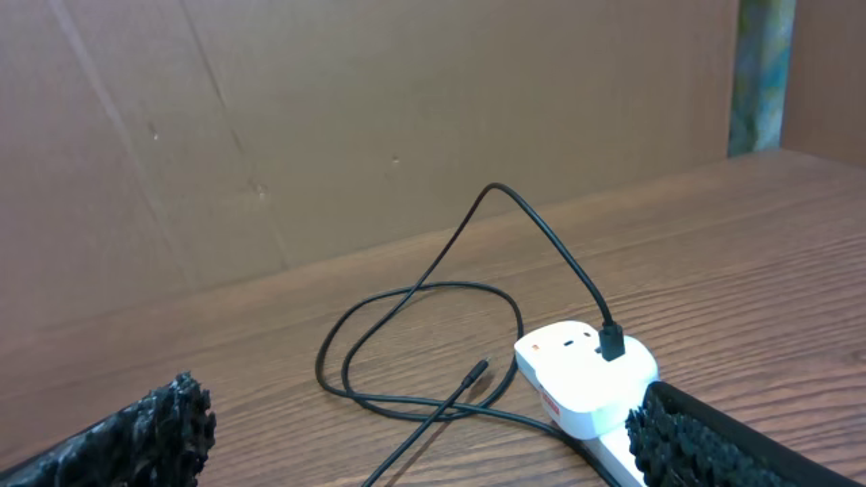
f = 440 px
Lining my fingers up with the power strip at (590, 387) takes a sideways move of nine centimetres right.
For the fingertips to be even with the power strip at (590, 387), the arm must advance thirteen centimetres.
